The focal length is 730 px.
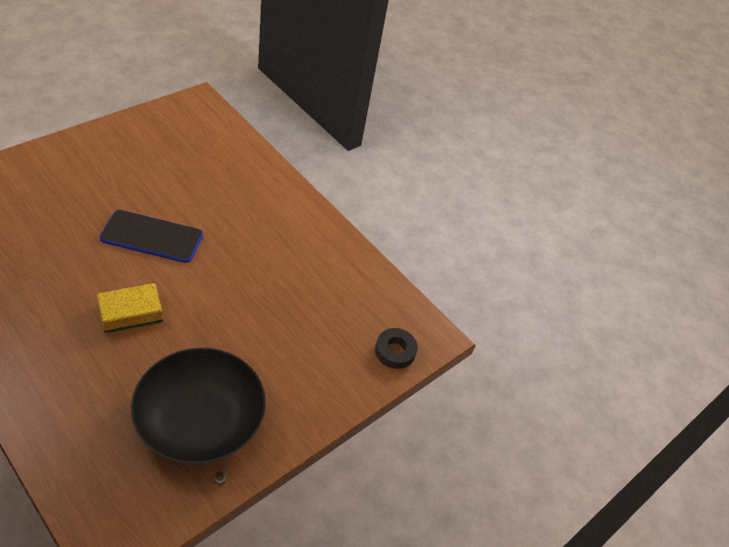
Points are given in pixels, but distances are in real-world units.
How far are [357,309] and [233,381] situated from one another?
0.25 meters

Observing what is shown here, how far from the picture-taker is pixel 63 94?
2.40 metres

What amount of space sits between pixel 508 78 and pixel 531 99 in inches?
5.47

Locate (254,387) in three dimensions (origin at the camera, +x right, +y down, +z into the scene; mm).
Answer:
(-161, 168, 1077)

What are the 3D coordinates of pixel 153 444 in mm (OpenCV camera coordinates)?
(-287, 232, 999)

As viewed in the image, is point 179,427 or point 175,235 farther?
point 175,235

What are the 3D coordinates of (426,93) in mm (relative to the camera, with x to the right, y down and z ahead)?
(229, -661, 2700)

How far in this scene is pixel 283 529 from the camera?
5.221 ft

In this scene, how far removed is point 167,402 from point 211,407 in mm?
64

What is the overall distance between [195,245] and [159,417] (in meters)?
0.33

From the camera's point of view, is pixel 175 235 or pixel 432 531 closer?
pixel 175 235

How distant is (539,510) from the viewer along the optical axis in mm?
1707

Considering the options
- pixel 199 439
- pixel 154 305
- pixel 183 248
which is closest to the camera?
pixel 199 439

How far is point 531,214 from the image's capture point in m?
2.36

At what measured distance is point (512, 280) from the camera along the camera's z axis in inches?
85.18

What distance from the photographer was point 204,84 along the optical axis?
156.6cm

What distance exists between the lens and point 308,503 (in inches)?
64.42

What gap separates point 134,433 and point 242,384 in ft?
0.54

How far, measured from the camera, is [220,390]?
109.5cm

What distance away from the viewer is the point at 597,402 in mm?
1929

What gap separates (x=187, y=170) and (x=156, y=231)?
0.560 feet

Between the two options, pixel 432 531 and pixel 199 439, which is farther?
pixel 432 531

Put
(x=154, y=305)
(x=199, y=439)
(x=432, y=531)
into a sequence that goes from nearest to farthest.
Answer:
1. (x=199, y=439)
2. (x=154, y=305)
3. (x=432, y=531)
